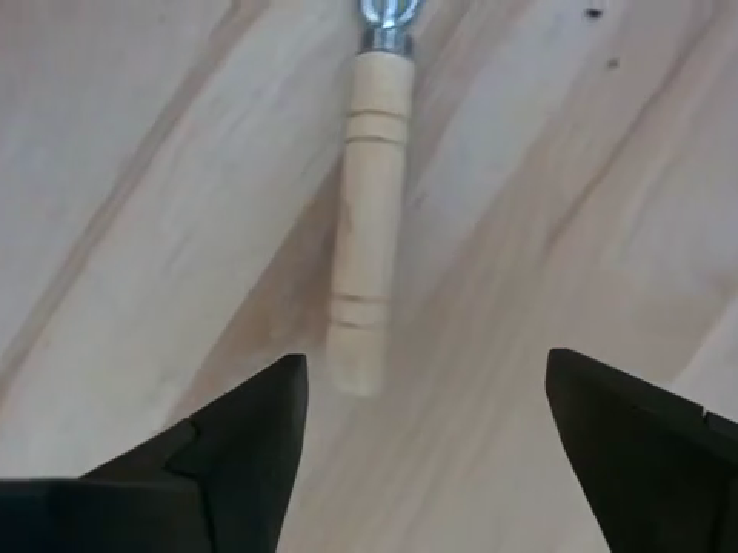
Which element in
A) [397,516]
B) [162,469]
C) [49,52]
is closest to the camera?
[162,469]

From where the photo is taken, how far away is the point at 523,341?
161 millimetres

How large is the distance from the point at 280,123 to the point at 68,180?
5.9 centimetres

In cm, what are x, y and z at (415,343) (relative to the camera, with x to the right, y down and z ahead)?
(1.5, 2.1, 15.6)

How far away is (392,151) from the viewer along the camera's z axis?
0.137 meters

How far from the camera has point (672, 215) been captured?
6.46 inches

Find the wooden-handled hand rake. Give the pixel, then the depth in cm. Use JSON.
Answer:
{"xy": [362, 231], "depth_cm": 13.6}

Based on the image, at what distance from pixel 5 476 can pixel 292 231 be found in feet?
0.356

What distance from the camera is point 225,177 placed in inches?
5.57

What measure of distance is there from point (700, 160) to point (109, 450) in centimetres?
20.8

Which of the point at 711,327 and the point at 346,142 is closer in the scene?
the point at 346,142

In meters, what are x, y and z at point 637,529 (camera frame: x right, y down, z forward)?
(0.041, 0.039, 0.074)

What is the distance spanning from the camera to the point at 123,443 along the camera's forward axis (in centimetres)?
14.6

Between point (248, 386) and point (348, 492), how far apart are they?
0.088m

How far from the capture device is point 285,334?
149 mm

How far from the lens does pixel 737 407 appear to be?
6.98 inches

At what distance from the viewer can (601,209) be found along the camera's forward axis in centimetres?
16.0

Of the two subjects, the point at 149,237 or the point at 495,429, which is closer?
the point at 149,237
